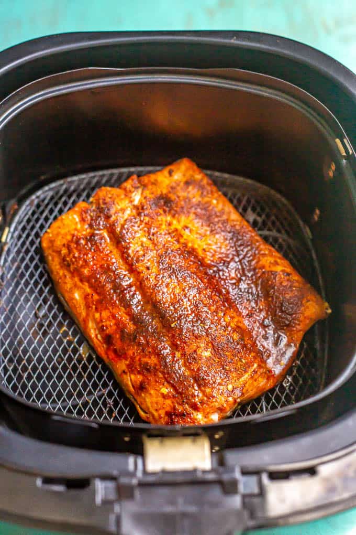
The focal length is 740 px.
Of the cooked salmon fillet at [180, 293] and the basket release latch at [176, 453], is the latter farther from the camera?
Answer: no
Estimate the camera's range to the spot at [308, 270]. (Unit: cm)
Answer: 52.7 centimeters
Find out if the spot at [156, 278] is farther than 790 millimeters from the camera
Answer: no
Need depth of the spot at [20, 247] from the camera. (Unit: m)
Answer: 0.533 meters
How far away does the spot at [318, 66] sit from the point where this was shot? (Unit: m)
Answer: 0.467 meters
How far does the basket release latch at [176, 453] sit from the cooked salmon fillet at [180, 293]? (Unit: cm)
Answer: 12.7 centimeters
